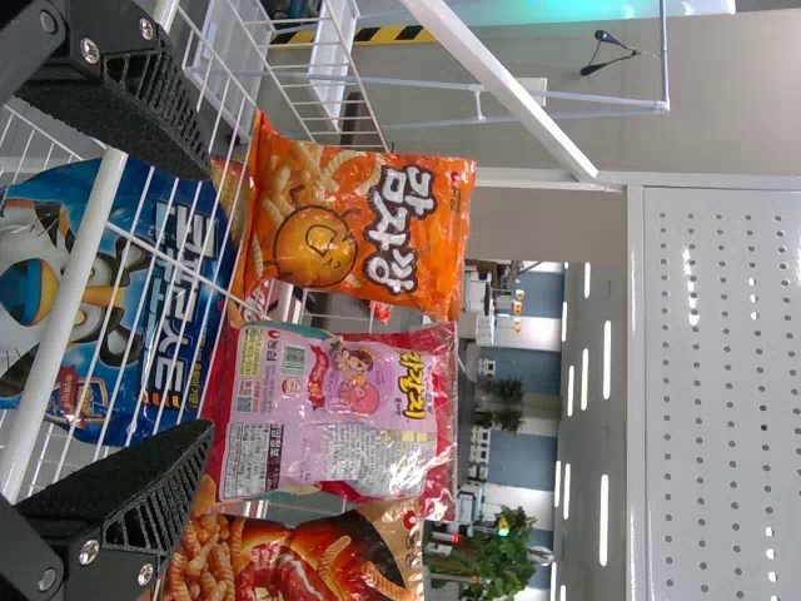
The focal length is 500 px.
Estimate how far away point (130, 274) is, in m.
0.423
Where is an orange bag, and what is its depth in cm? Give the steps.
Position in the image: (371, 226)
Edge pixels: (250, 205), (467, 232)
Size in the image = sqrt((467 - 250)^2 + (232 - 205)^2) = 219 px
Physical size: about 20.5 cm
Depth = focal length * physical size / size in the image = 500 * 20.5 / 219 = 46.8 cm
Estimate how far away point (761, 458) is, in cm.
40.0
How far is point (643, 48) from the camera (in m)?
1.701
